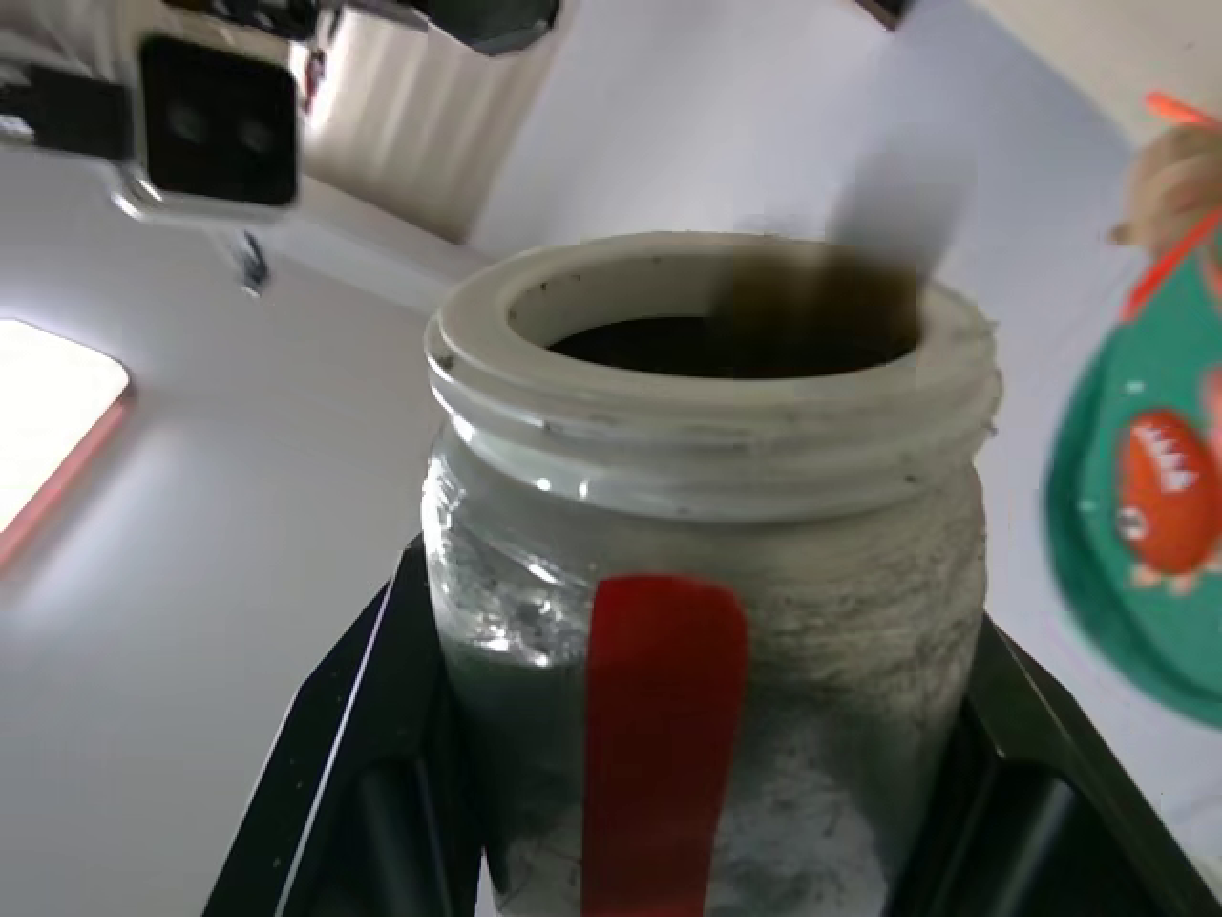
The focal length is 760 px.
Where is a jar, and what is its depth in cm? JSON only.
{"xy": [821, 497], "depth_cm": 5.5}
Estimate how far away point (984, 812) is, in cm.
6.1
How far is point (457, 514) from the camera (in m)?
0.062
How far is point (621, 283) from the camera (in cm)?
7.4
